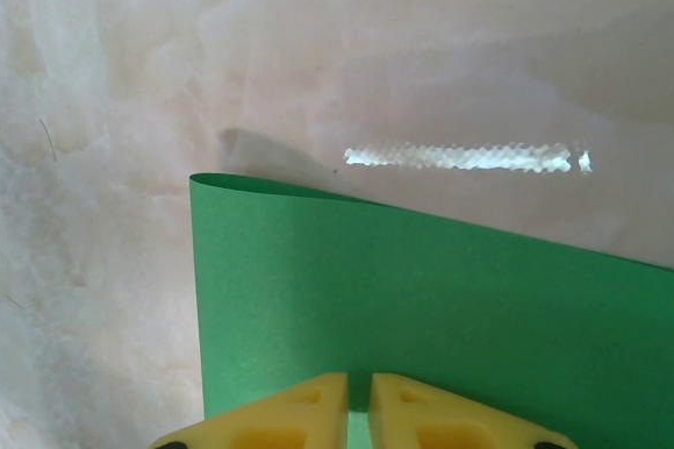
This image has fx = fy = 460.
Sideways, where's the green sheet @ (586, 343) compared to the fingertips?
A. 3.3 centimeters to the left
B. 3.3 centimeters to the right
B
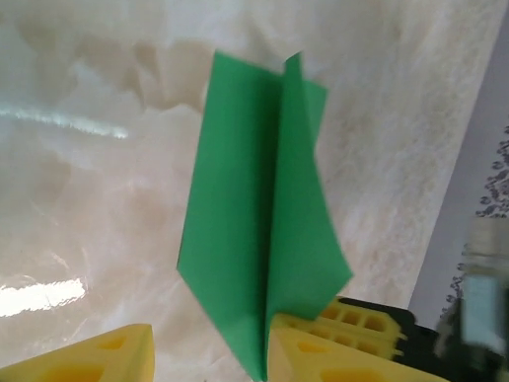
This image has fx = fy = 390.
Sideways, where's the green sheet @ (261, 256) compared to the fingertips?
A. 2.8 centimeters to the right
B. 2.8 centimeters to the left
A
